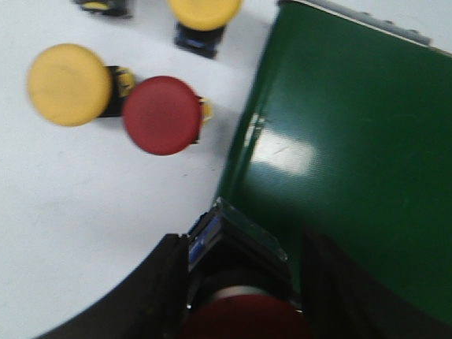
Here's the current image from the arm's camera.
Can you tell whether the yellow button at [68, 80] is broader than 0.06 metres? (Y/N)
N
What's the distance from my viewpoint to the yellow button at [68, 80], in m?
0.181 metres
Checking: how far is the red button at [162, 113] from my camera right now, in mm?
186 millimetres
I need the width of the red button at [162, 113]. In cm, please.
3.7 centimetres
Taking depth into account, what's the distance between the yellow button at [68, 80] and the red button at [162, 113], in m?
0.045 metres
